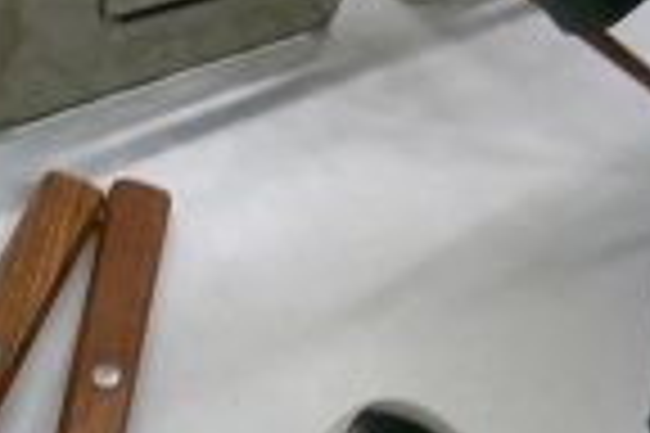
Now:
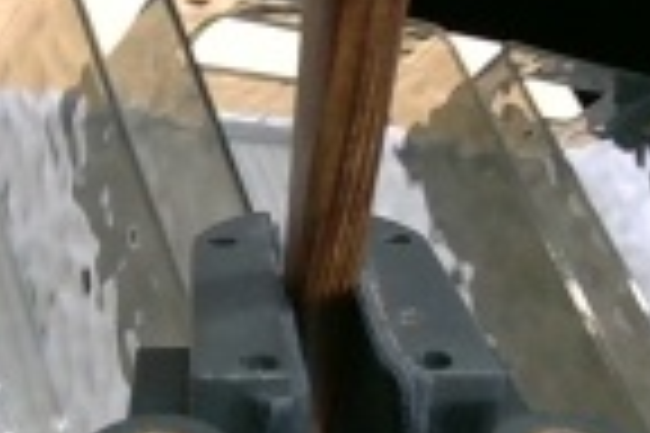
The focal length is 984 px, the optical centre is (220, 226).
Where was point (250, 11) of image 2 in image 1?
out of view
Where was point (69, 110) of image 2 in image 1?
out of view
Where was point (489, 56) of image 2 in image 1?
out of view
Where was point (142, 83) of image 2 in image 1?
out of view
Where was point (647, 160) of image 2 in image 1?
out of view
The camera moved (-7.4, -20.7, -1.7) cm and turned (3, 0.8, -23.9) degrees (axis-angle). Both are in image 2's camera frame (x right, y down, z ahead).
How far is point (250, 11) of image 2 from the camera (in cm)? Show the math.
Same point in image 1: out of view, so can't triangulate
Depth ≈ 36.3 cm
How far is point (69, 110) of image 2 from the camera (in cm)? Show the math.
Same point in image 1: out of view, so can't triangulate
Depth ≈ 29.6 cm
